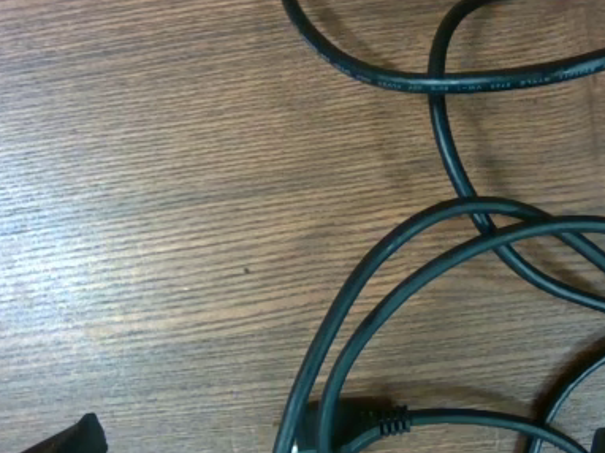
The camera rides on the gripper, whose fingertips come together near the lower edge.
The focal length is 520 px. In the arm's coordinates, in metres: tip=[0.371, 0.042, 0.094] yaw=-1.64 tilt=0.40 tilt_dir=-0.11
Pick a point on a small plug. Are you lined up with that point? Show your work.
Small plug: pixel (368, 420)
Where the gripper would land: (351, 356)
Offset right in the image ≈ 0.007 m
Offset up in the image ≈ -0.028 m
Image right, in the arm's axes = (cos(yaw), sin(yaw)) = (cos(-1.64), sin(-1.64)) = (-0.069, -0.998)
Image up, in the arm's axes = (-sin(yaw), cos(yaw)) = (0.998, -0.069)
Move = offset right × image right + offset up × image up = 0.007 × (-0.069, -0.998) + (-0.028) × (0.998, -0.069) = (-0.028, -0.005) m
Goal = tip + move = (0.371, 0.042) + (-0.028, -0.005) = (0.343, 0.037) m
Length of the move = √((-0.028)² + (-0.005)²) = 0.028 m
Lined up (within 0.02 m)? 0.028 ≥ 0.02, so no
